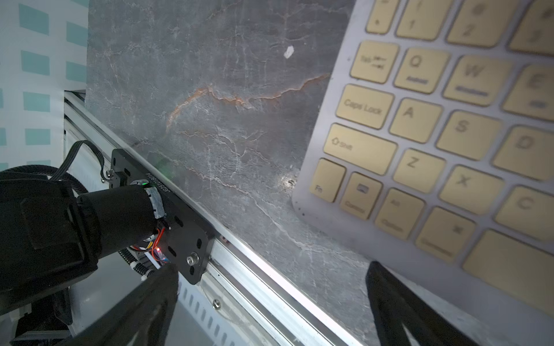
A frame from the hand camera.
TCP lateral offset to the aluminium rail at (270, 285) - left by 0.3 centimetres
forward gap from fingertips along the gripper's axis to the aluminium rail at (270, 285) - 4.7 centimetres
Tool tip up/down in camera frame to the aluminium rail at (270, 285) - down
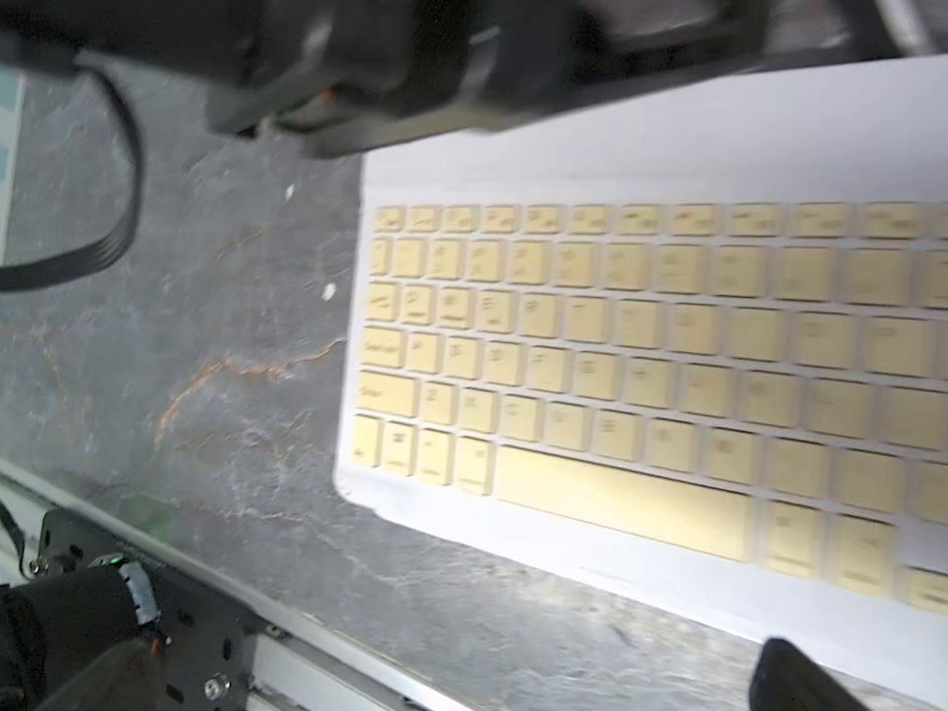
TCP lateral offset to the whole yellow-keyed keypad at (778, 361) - right by 9.6 centimetres
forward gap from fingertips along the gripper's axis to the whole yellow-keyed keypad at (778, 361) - 10.1 centimetres
